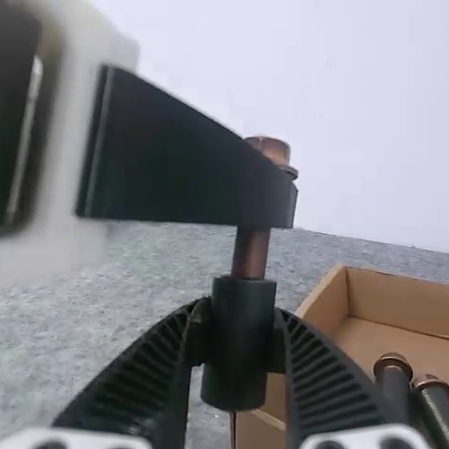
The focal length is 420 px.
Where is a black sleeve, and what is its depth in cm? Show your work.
Position in the image: (237, 360)
Edge pixels: (233, 410), (246, 279)
Apparent span = √((246 - 233)² + (410 - 279)²) = 132 px
Real span ≈ 3.5 cm
Distance from the camera = focal length × real span / apparent span = 420 × 3.5 / 132 = 11.1 cm
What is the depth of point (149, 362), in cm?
9.5
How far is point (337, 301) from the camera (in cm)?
27.9
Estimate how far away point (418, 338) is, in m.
0.270
